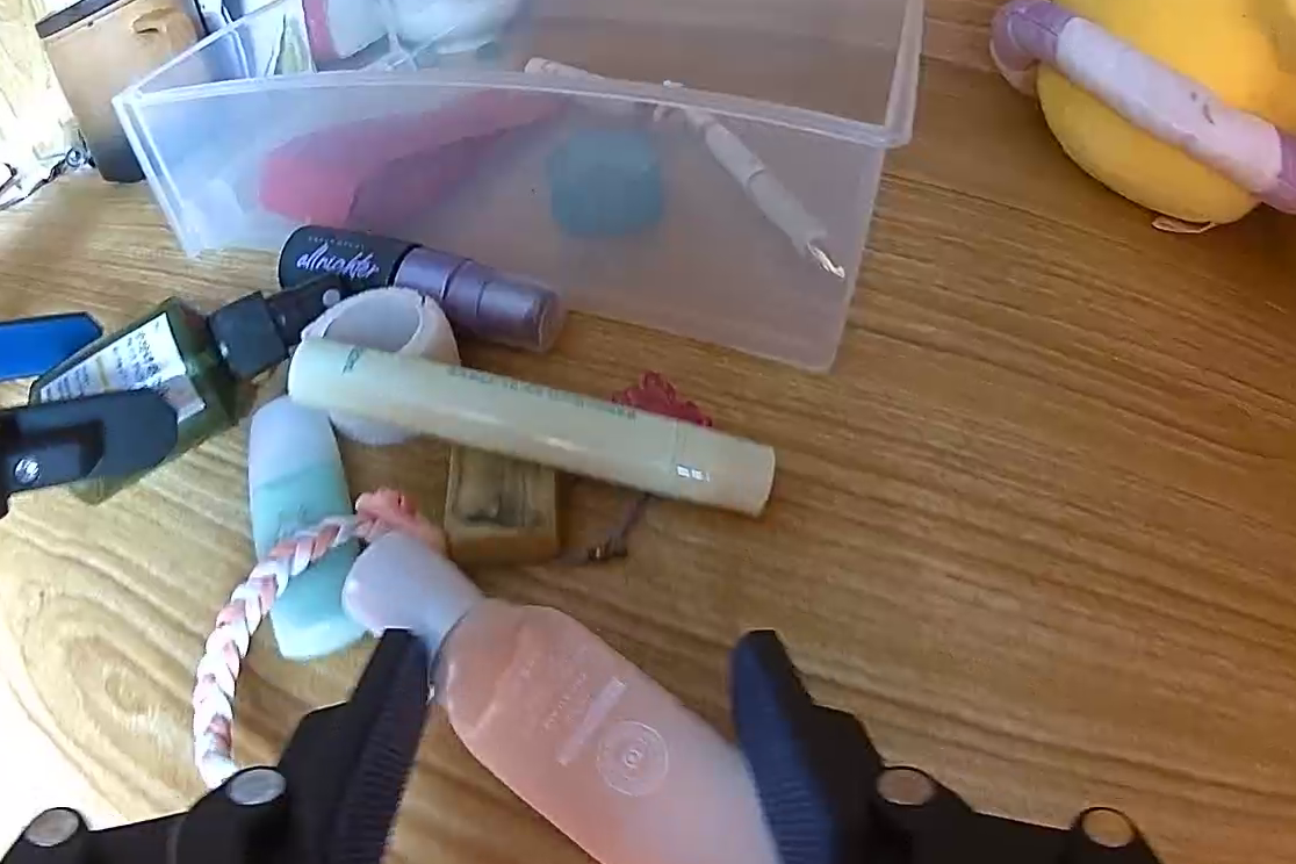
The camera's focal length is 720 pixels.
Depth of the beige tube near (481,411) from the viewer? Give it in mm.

Approximately 148 millimetres.

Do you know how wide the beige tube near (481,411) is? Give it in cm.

I'd say 1.6 centimetres.

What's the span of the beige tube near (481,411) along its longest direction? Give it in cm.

Estimated 10.8 centimetres.

